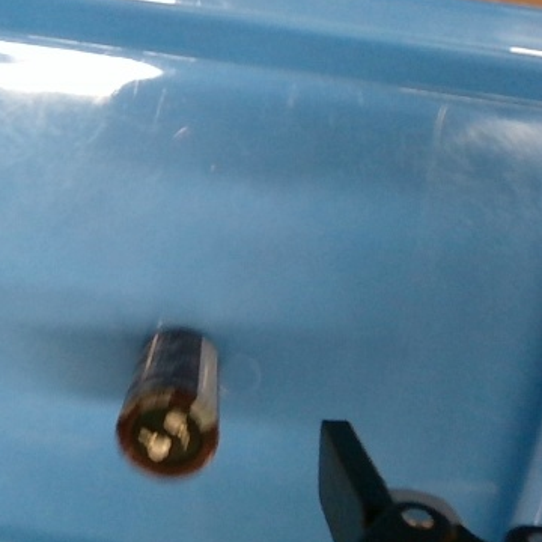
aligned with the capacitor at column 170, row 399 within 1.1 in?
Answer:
Yes
